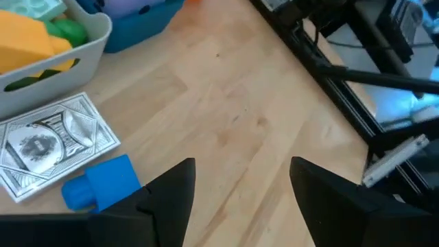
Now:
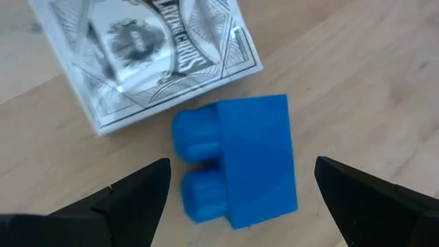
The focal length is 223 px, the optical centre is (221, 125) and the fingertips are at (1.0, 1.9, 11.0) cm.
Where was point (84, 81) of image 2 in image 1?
[5, 173]
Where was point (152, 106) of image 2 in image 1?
[52, 177]
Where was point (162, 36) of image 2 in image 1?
[55, 140]
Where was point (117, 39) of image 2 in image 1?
[25, 147]
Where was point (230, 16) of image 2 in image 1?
[95, 121]
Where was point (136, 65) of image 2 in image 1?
[38, 158]
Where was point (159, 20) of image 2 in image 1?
[51, 132]
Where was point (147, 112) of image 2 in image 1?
[49, 181]
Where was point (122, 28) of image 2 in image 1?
[28, 140]
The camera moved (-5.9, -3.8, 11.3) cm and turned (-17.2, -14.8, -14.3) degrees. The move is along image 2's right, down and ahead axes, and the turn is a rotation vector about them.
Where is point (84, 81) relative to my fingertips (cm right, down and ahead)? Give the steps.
Match in image 1: (5, 173)
Lens distortion: small
Without the rotation = (5, 173) rotated by (17.2, 14.8, 14.3) degrees = (97, 64)
Parallax in y = 64 - 81 = -17 px
Pixels from centre = 64 - 125 = -61 px
Depth = (focal length * move down - pixels from centre * move ahead) / parallax = (223 * (-3.8) - (-61) * 11.3) / (-17) = (-847.4 - (-689.3)) / (-17) = -158.1 / (-17) = 9.3 cm
Right of the camera = (x - centre x) * depth / focal length = (84 - 221) * 9.3 / 223 = -5.7 cm
Down from the camera = (y - centre y) * depth / focal length = (81 - 125) * 9.3 / 223 = -1.8 cm
From the fingertips = (right, down, depth) - fingertips = (-5.7, -1.8, 9.3) - (1.0, 1.9, 11.0) = (-6.7, -3.7, -1.7) cm
Is that point where the fingertips would close? no
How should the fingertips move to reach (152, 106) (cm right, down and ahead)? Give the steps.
Match in image 1: (52, 177)
Lens distortion: small
Without the rotation = (52, 177) rotated by (17.2, 14.8, 14.3) degrees = (130, 76)
Parallax in y = 76 - 106 = -30 px
Pixels from centre = 76 - 125 = -49 px
Depth = (focal length * move down - pixels from centre * move ahead) / parallax = (223 * (-3.8) - (-49) * 11.3) / (-30) = (-847.4 - (-553.7)) / (-30) = -293.7 / (-30) = 9.8 cm
Right of the camera = (x - centre x) * depth / focal length = (152 - 221) * 9.8 / 223 = -3.0 cm
Down from the camera = (y - centre y) * depth / focal length = (106 - 125) * 9.8 / 223 = -0.8 cm
From the fingertips = (right, down, depth) - fingertips = (-3.0, -0.8, 9.8) - (1.0, 1.9, 11.0) = (-4.0, -2.7, -1.2) cm
Is that point where the fingertips would close? no
